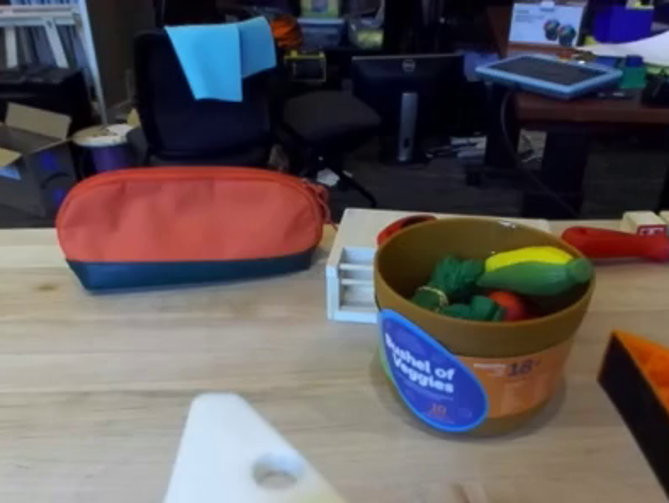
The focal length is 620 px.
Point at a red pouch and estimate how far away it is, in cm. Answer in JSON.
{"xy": [194, 221], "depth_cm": 55.0}
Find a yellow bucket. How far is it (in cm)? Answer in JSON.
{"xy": [476, 367], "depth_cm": 36.4}
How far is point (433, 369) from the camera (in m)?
0.380
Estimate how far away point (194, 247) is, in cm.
55.5
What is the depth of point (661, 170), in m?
2.862
